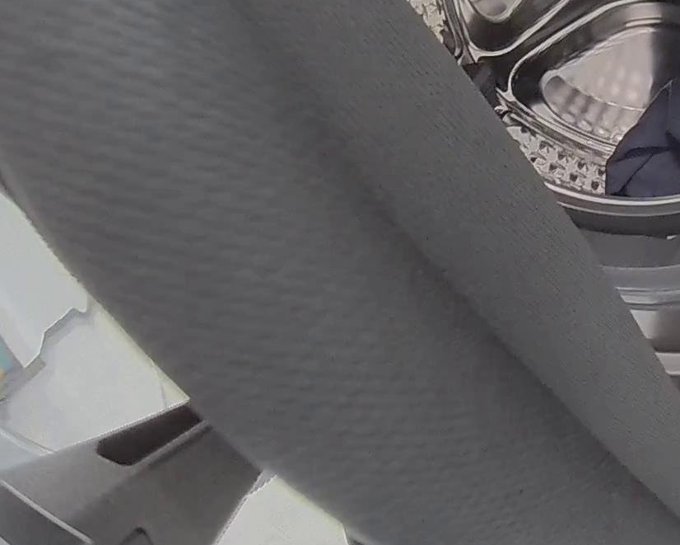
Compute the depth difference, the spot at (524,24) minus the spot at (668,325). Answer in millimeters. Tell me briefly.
Around 191mm deeper.
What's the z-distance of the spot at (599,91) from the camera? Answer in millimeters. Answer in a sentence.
Its depth is about 395mm.
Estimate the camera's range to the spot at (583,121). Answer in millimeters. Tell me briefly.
431mm from the camera.
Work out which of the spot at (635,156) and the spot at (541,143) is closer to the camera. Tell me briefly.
The spot at (635,156), by the look of it.
